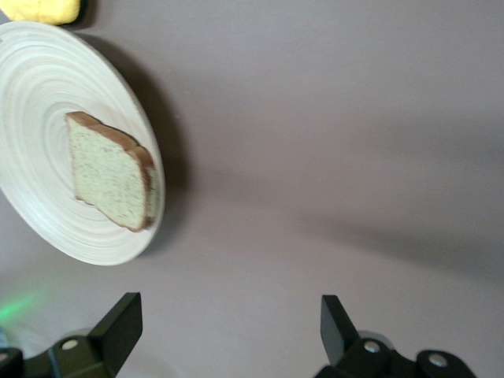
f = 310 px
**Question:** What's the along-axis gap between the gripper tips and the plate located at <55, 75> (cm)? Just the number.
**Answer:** 20

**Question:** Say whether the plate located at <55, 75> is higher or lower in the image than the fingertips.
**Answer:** higher

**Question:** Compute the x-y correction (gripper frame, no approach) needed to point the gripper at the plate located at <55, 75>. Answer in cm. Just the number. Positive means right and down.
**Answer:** (-21, -17)

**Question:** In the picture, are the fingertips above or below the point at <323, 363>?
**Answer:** above

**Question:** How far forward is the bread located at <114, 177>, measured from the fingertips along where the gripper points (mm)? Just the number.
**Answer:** 175

